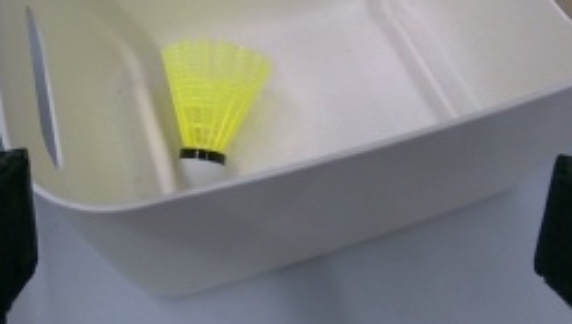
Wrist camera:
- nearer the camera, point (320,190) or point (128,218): point (128,218)
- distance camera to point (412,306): 28.4 centimeters
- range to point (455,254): 29.9 centimeters
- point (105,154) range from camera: 28.0 centimeters
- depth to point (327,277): 28.6 centimeters
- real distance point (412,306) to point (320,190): 14.0 centimeters
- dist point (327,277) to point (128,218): 16.3 centimeters
